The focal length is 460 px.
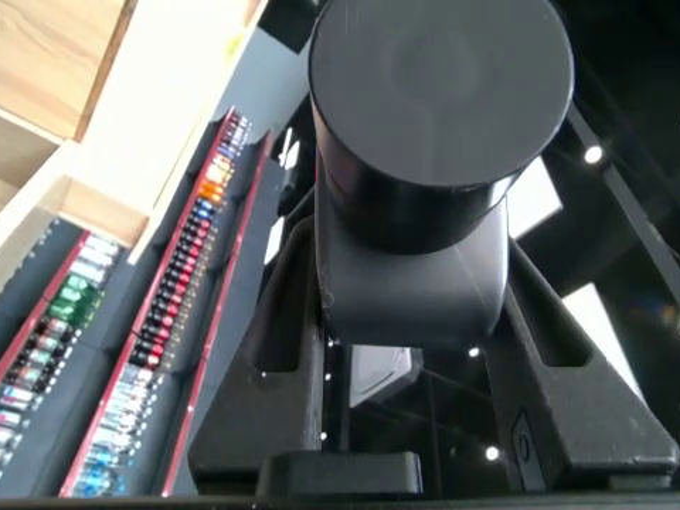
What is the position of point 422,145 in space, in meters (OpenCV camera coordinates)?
(0.011, -0.015, 0.061)

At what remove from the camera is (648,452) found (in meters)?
0.064

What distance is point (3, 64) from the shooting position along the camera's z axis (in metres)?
0.727

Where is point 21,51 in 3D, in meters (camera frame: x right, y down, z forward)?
(-0.485, -0.311, 0.713)

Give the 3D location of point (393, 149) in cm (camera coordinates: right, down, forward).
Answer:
(0.7, -1.4, 6.1)

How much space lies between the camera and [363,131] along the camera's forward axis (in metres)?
0.061

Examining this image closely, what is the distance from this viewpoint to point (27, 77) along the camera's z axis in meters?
0.740

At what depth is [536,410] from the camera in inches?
3.00

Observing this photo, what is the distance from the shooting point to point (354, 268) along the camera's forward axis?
85 mm

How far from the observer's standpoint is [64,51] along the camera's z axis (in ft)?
2.333

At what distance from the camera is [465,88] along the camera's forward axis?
6.2 cm

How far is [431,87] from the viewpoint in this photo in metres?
0.062
